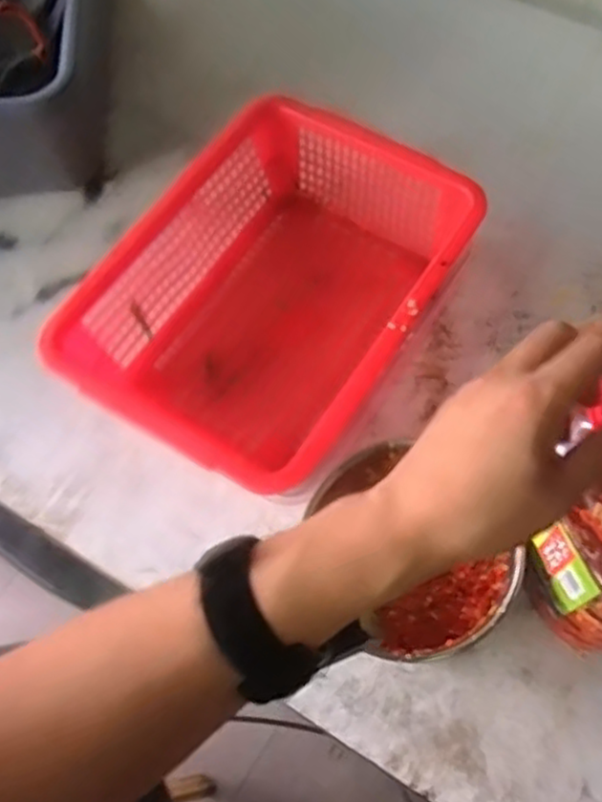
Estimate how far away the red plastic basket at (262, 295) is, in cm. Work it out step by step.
Endpoints: (364, 128), (156, 438)
Physical span ≈ 33.5 cm
Apparent span = sqrt((364 - 156)^2 + (438 - 128)^2) = 373 px
Focal length ≈ 730 px
Depth = focal length * physical span / apparent span = 730 * 33.5 / 373 = 65.6 cm
